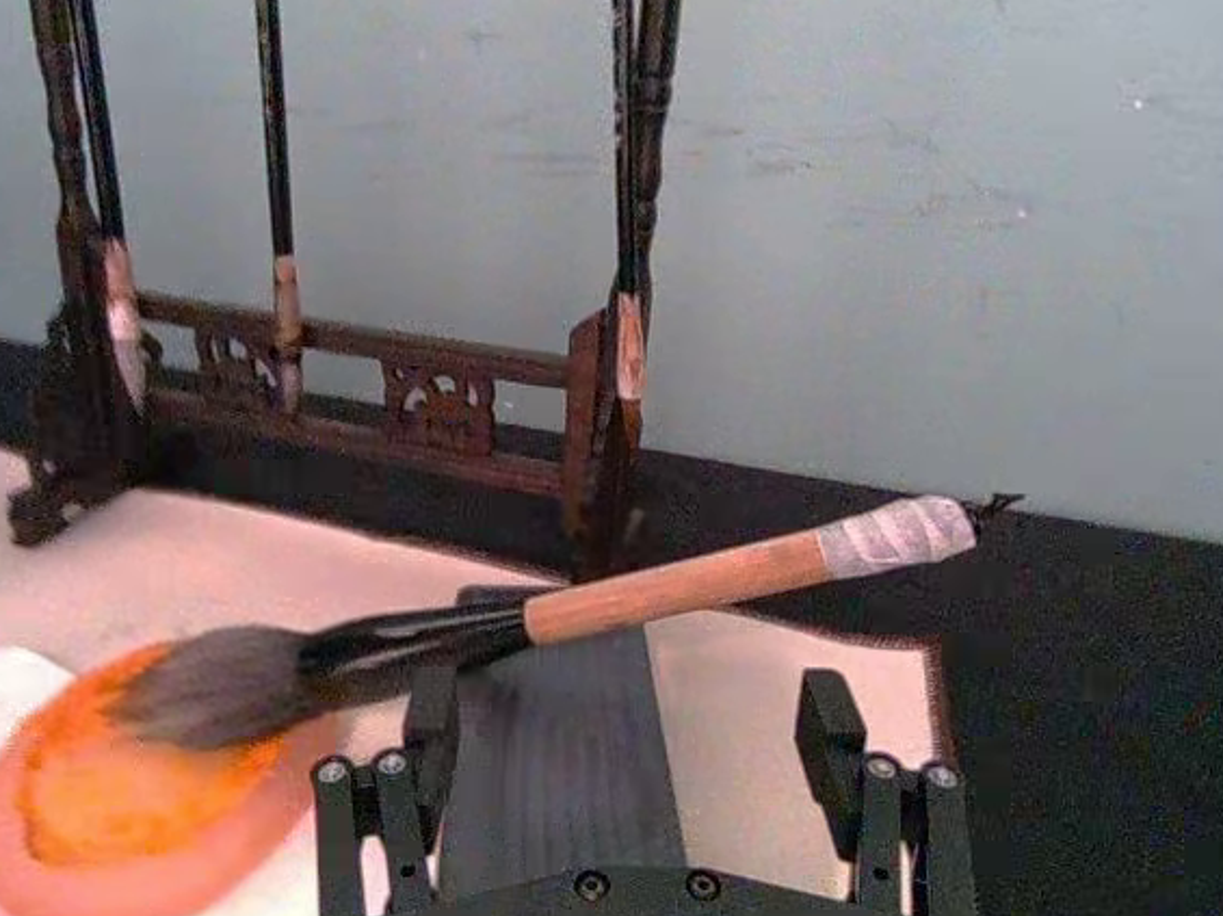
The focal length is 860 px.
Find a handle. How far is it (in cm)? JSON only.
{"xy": [921, 531], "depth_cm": 19.4}
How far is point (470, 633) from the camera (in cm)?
22.7
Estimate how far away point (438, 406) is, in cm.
34.8
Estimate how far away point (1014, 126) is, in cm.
39.4
